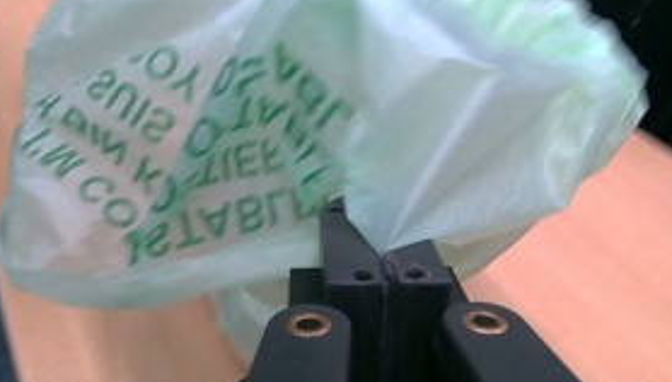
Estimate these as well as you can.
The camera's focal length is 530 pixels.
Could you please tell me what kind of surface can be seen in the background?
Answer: It is a smooth, light orange-brown surface that looks like a tabletop.
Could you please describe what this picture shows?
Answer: A black two-fingered gripper is in front of a crumpled, pale green translucent plastic bag printed with green lettering that appears upside down.
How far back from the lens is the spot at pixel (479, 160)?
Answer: 10.0 centimeters
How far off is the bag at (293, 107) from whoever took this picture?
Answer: 11.4 centimeters
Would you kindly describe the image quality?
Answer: Soft and slightly blurry.
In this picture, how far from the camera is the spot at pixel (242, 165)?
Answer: 11.9 centimeters
